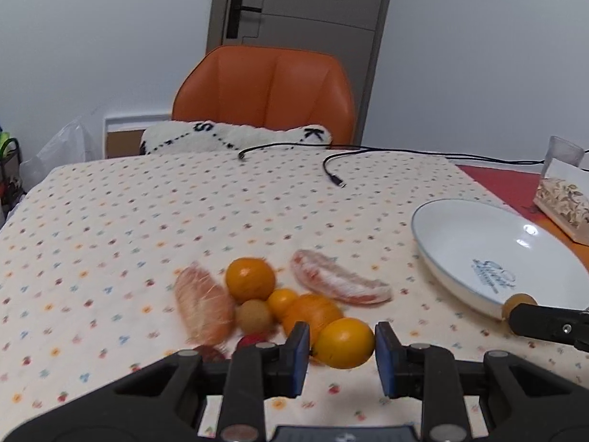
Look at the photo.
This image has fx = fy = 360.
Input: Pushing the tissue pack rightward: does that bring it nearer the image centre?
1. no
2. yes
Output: 1
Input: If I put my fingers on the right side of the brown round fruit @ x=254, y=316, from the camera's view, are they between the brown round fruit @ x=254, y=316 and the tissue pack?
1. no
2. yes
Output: 2
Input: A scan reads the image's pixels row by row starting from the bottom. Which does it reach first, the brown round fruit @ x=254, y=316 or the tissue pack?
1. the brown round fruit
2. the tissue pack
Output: 1
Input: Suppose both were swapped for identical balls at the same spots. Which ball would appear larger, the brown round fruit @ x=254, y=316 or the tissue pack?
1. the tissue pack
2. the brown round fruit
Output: 2
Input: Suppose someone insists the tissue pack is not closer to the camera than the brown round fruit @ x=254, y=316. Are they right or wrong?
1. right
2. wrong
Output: 1
